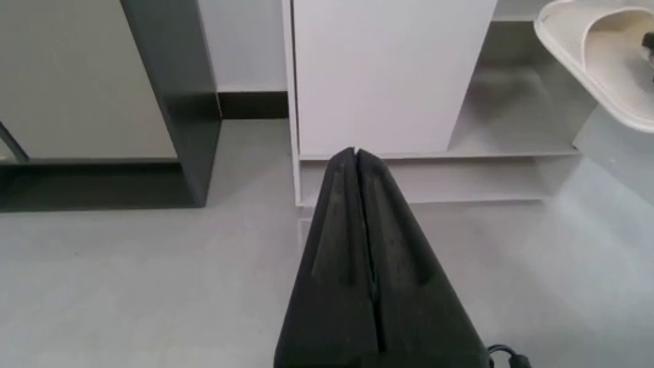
Question: Is the spot near (614, 58) nearer the camera than the point at (492, 255), or is it the reverse? Tell me briefly.
Answer: That would be the spot near (614, 58).

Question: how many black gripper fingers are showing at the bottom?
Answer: two

Question: What is the Euclidean distance between the point at (63, 102) and the spot near (614, 58)? Tell me briefly.
Answer: roughly 66.7 cm

Question: Straight-line distance, the point at (480, 147) to the point at (492, 255)? Tell me briefly.
Answer: Looks like 18.5 cm.

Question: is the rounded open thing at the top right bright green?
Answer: no, it's off-white

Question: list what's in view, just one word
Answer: cabinets

